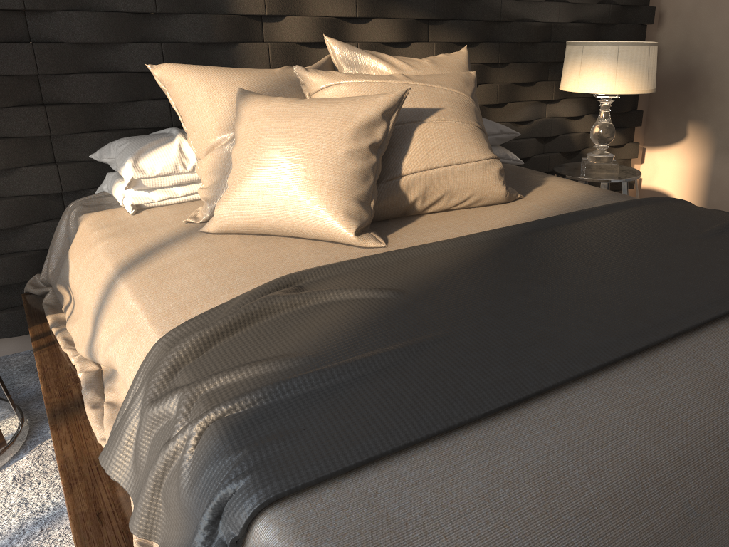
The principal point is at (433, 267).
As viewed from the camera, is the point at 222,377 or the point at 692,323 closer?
the point at 222,377

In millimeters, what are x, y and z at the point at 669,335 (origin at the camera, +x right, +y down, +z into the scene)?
(436, 126, 1156)

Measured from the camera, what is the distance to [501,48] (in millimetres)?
3132

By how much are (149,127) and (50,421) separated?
122 cm

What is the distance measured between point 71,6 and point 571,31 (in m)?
2.38

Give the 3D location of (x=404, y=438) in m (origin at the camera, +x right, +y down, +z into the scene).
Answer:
(-0.04, 0.24, 0.88)

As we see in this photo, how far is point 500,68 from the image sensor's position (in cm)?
321

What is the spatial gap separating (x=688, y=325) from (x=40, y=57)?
2132 millimetres

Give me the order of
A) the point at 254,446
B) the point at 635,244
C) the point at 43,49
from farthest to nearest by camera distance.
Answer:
1. the point at 43,49
2. the point at 635,244
3. the point at 254,446

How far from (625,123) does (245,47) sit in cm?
240

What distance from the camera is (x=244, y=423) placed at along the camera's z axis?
927mm

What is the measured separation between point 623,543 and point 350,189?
1055mm

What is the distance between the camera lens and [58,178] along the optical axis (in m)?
2.19

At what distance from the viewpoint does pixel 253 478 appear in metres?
0.82

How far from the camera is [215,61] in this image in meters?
2.41

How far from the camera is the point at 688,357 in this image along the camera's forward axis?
113 cm

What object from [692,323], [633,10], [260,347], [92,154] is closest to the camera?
[260,347]

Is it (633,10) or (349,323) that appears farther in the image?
(633,10)

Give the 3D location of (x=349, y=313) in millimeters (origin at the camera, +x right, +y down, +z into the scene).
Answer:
(-162, 88, 1201)

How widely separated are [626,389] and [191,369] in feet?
2.43

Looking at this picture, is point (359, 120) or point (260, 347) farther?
point (359, 120)

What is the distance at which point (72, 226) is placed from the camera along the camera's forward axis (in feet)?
6.88

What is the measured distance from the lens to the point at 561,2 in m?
3.27
